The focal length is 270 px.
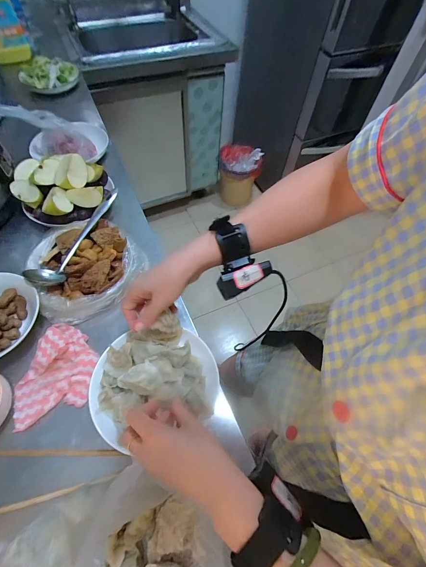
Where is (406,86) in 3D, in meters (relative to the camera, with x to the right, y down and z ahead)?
(0.945, -0.962, 1.339)

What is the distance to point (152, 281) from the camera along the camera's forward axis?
1.082 feet

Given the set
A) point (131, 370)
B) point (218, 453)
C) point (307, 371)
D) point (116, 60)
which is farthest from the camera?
point (116, 60)

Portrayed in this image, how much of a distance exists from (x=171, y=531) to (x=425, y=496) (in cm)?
26.5

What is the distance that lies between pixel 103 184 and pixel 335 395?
624 millimetres

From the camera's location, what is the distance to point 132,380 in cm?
35.0

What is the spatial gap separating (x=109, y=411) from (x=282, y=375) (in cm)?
24.6

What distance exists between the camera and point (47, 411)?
1.294 ft

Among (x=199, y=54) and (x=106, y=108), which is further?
(x=106, y=108)

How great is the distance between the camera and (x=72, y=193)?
20.97 inches

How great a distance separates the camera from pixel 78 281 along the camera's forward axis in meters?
0.472

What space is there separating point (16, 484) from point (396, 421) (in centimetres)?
46.7

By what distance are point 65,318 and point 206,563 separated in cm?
37.5

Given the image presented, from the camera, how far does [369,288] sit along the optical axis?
223 mm

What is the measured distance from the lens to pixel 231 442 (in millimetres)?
383

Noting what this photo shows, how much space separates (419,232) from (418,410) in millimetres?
118

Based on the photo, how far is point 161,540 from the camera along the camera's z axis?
0.302 m

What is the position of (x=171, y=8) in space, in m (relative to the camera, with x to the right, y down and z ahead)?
(-0.183, -1.222, 1.229)

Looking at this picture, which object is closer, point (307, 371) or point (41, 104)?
point (307, 371)

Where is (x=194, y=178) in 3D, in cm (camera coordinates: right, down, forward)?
(-11.1, -61.7, 160.4)

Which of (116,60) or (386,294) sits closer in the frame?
(386,294)

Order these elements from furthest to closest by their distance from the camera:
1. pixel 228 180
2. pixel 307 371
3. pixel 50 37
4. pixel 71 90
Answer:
1. pixel 228 180
2. pixel 50 37
3. pixel 71 90
4. pixel 307 371

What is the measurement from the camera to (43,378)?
411mm
